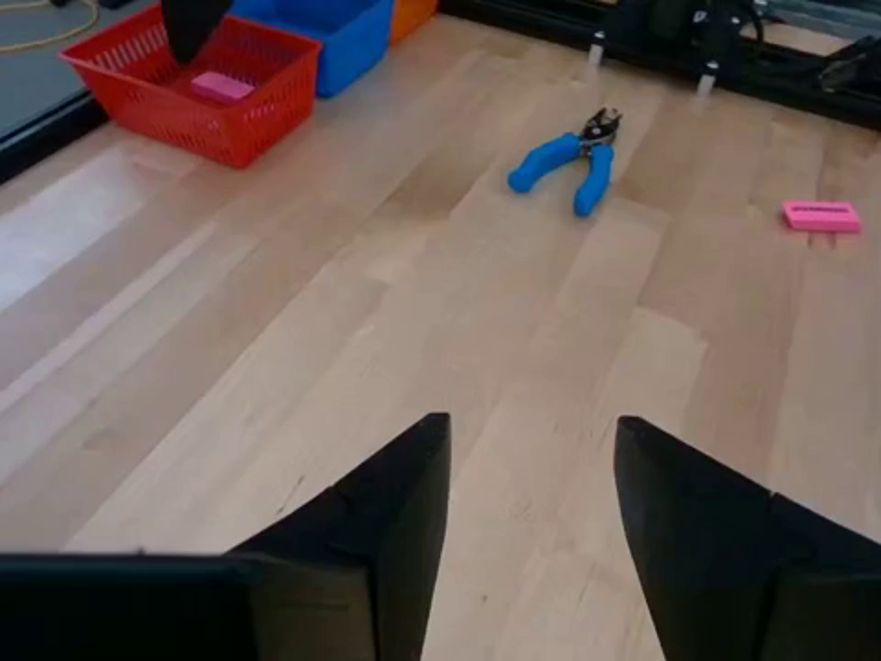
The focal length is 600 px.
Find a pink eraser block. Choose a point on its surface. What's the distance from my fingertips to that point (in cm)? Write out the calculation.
Where the fingertips would meet: pixel (530, 441), depth ≈ 11.0 cm
Pink eraser block: pixel (814, 217), depth ≈ 42.4 cm
Forward = object depth − fingertip depth = 42.4 − 11.0 = 31.4 cm
Right of the fingertips ≈ 23.3 cm
Down from the fingertips ≈ -10.5 cm
Distance = √(forward² + right² + down²) = √(31.4² + 23.3² + (-10.5)²) = 40.5 cm
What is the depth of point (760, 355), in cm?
35.2
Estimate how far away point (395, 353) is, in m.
0.338
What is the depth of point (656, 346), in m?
0.352
